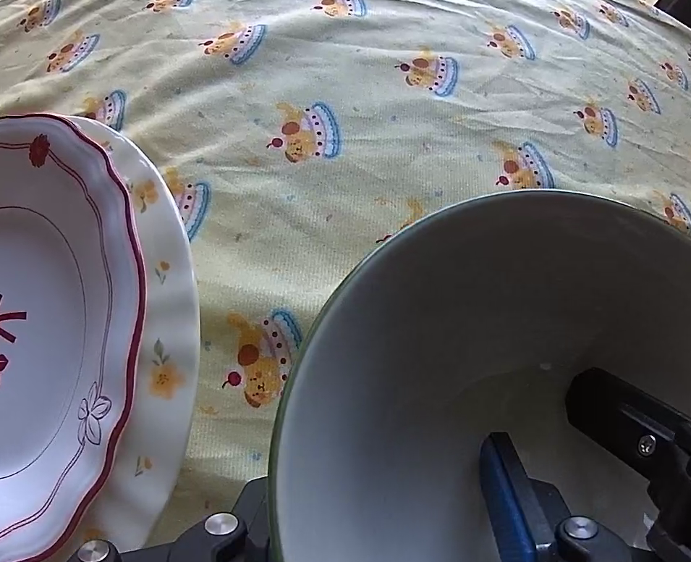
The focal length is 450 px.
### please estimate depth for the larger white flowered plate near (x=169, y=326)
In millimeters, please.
about 136 mm

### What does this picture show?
It shows a gripper reaching into a pale bowl beside two stacked plates on a patterned yellow cloth.

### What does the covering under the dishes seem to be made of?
Woven fabric

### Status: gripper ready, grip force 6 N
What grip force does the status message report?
6 N

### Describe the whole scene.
A pale yellow cloth printed with small cartoon puppies covers the surface. Two plates are stacked at the left, the upper one with a dark red rim, and a large pale bowl sits at the lower right. Black gripper parts reach in from the bottom, some of them inside the bowl.

